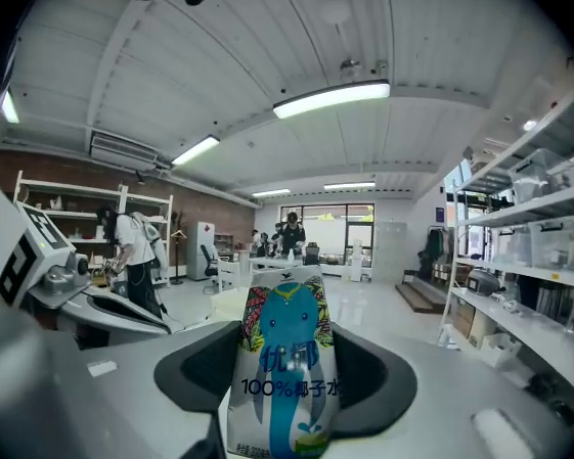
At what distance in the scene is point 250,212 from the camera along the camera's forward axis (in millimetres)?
5670

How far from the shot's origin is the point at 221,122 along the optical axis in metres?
1.99

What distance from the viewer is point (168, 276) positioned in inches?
105.90

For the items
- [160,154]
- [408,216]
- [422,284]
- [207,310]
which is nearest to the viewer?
[207,310]

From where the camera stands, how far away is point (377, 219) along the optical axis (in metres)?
4.38

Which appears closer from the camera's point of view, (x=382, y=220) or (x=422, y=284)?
(x=422, y=284)

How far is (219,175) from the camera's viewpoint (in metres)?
3.85

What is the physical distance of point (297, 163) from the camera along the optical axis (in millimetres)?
3280

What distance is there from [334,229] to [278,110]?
4.11 meters

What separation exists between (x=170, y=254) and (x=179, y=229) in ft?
2.03

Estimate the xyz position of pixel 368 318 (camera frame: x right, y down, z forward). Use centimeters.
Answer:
(128.2, 135.0, 201.0)

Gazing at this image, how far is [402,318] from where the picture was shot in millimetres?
1865

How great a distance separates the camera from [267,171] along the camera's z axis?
145.88 inches

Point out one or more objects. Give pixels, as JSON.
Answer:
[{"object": "carton", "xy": [288, 379]}]

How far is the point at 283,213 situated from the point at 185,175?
327.1 centimetres

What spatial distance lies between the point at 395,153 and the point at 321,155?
142.2 cm

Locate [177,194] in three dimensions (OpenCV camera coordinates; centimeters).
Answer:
(-277.3, -93.9, 343.4)

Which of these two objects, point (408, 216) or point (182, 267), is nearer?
point (182, 267)
